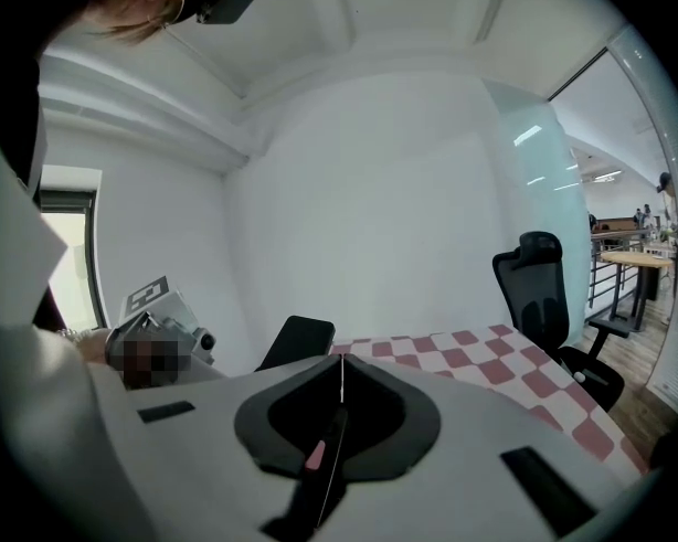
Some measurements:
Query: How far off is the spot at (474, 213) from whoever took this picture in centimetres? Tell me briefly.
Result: The spot at (474, 213) sits about 81.6 centimetres away.
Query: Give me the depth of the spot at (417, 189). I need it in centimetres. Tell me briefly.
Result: Maybe 87.8 centimetres.
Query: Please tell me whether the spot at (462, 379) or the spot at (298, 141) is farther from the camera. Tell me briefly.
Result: The spot at (298, 141) lies farther out.
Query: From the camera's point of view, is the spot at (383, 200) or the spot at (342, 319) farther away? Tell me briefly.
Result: the spot at (342, 319)
